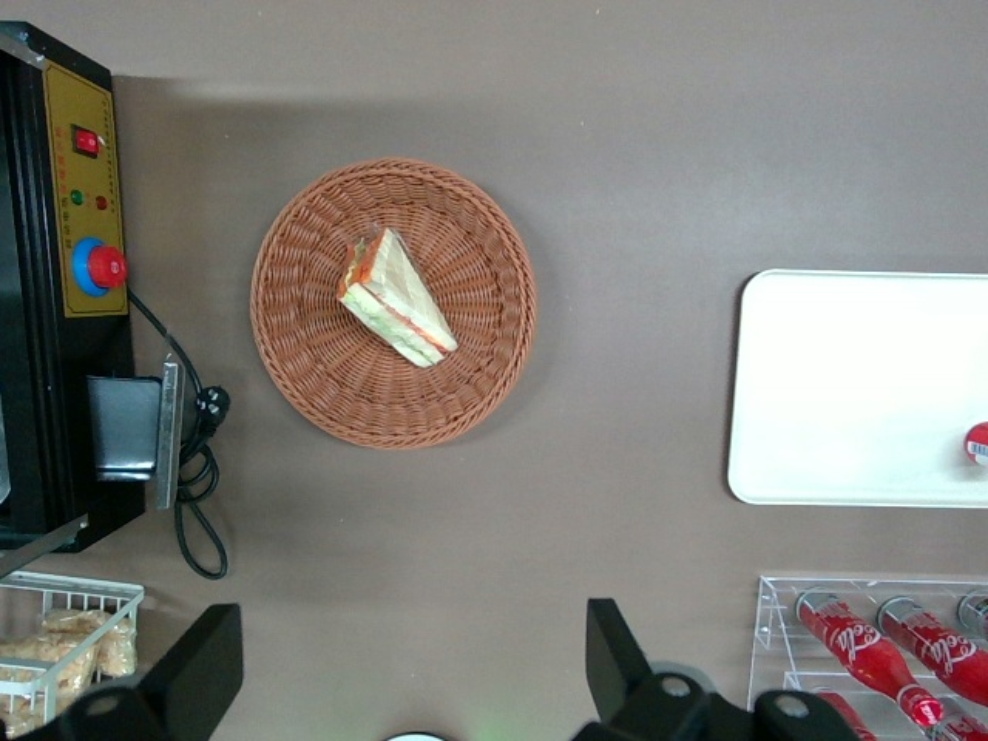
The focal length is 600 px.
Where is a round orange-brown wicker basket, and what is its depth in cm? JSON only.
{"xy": [309, 355], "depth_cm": 64.8}
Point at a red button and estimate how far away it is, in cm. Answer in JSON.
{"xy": [107, 267], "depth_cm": 57.6}
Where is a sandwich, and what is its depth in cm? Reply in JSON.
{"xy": [394, 298], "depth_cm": 54.3}
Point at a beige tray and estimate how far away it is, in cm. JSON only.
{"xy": [851, 385], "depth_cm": 66.6}
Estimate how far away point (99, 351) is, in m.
0.607
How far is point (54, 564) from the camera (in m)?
0.704
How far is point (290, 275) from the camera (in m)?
0.628
